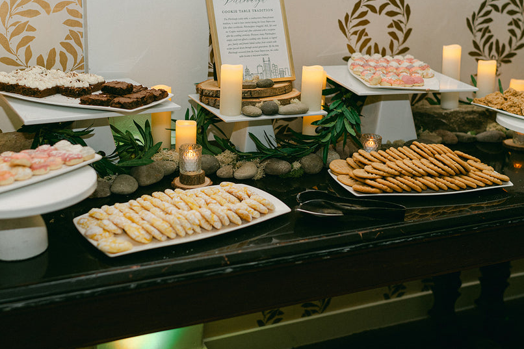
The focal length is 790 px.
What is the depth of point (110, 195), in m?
1.604
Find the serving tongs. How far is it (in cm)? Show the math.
Location: (348, 206)
Edge pixels: (296, 197), (404, 212)
Size in pixels = sqrt((404 - 296)**2 + (212 - 197)**2) = 109 px
Actual size ~ 21.3 cm
Distance = focal length * actual size / size in pixels = 790 * 21.3 / 109 = 154.4 cm
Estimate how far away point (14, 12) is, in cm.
169.9
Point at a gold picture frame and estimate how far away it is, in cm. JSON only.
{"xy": [250, 30], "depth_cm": 181.7}
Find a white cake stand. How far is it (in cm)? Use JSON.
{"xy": [25, 212], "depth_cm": 127.4}
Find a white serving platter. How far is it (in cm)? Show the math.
Location: (197, 236)
Edge pixels: (95, 246), (288, 208)
Size in pixels = sqrt((288 - 95)**2 + (246 - 208)**2) = 197 px
Actual size ~ 36.0 cm
Distance = focal length * actual size / size in pixels = 790 * 36.0 / 197 = 144.4 cm
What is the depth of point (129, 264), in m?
1.352
